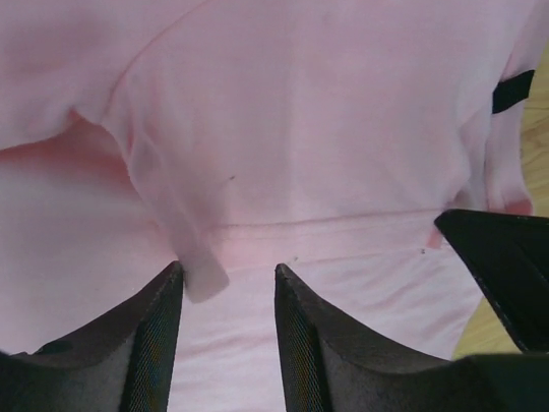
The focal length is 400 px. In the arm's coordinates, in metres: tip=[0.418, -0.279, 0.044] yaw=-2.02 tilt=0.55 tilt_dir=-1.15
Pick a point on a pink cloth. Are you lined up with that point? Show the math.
Pink cloth: at (103, 125)
Where the gripper would land: (205, 241)
Gap right in the picture: about -0.035 m
Gap up in the picture: about 0.053 m
Picture right, in the arm's axes = (cos(yaw), sin(yaw)) = (cos(-2.02), sin(-2.02)) = (-0.434, -0.901)
Picture up, in the arm's axes = (-sin(yaw), cos(yaw)) = (0.901, -0.434)
Move = gap right * picture right + gap up * picture up = -0.035 * (-0.434, -0.901) + 0.053 * (0.901, -0.434) = (0.063, 0.009) m
Target = tip + move = (0.418, -0.279) + (0.063, 0.009) = (0.481, -0.270) m
Distance to move = sqrt(0.063^2 + 0.009^2) = 0.064 m
Lined up (within 0.02 m)? 0.064 >= 0.02, so no
